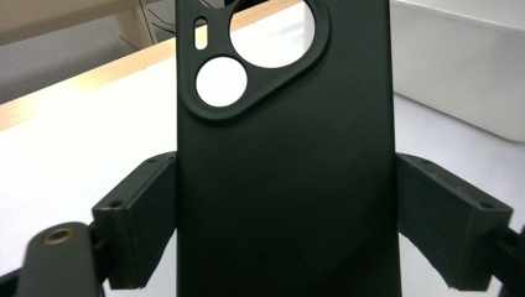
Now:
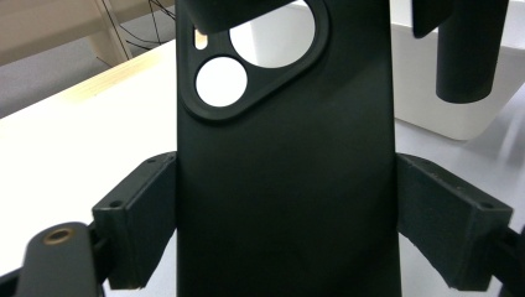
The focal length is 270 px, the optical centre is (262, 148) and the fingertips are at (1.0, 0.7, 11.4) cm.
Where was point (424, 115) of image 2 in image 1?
[479, 114]
